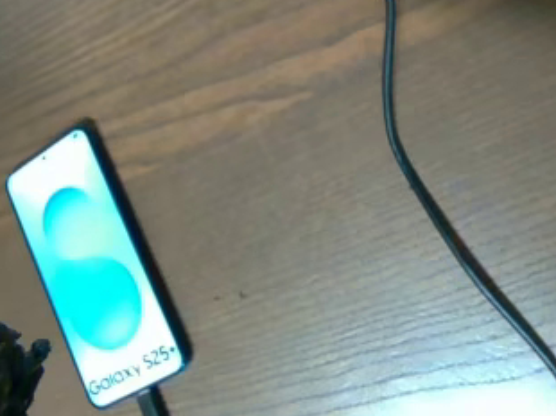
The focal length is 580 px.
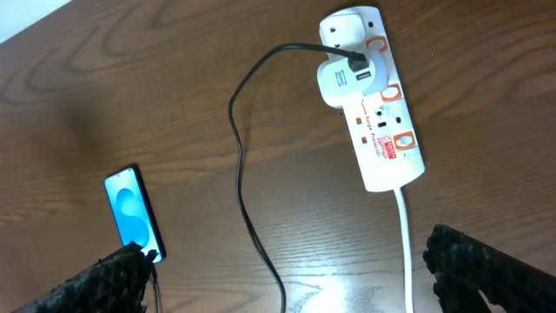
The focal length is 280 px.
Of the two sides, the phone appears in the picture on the left.
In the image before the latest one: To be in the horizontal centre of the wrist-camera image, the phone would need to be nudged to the right.
